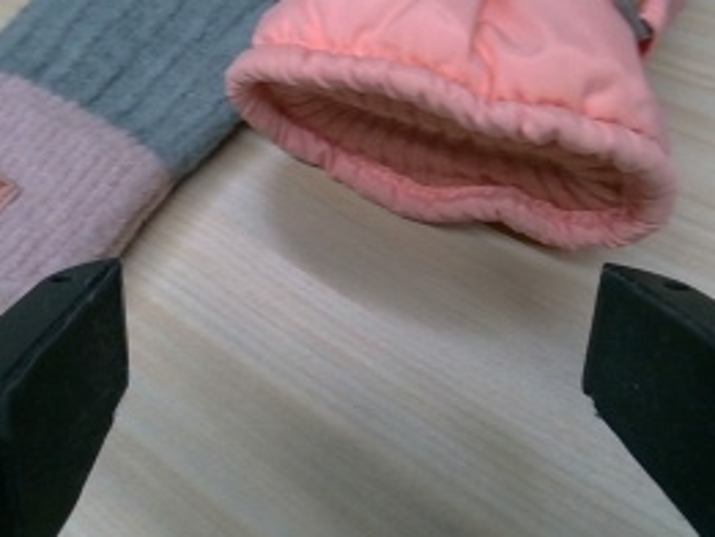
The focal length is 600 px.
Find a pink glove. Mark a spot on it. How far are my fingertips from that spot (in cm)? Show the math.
Where the fingertips would meet: pixel (344, 281), depth: about 11.2 cm
Pink glove: pixel (436, 72), depth: about 11.1 cm
Ahead = object depth - fingertip depth = 11.1 - 11.2 = -0.1 cm
Right of the fingertips: about 1.7 cm
Down from the fingertips: about -3.9 cm
Distance = sqrt(ahead^2 + right^2 + down^2) = sqrt((-0.1)^2 + 1.7^2 + (-3.9)^2) = 4.3 cm
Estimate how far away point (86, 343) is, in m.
0.079
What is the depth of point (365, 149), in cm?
15.2
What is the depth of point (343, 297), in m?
0.146
